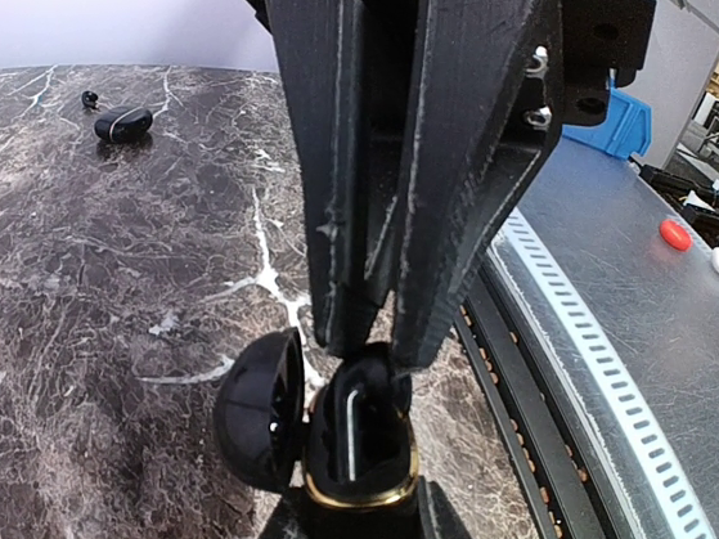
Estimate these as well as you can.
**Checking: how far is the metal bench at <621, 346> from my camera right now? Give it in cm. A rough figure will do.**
29 cm.

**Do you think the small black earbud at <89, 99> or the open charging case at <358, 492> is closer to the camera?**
The open charging case.

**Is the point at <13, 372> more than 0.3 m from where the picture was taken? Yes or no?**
No.

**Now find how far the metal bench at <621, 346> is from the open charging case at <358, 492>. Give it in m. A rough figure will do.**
0.29 m.

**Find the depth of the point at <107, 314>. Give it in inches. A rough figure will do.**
8 in.

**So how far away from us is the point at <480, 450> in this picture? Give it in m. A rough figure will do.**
0.20 m.

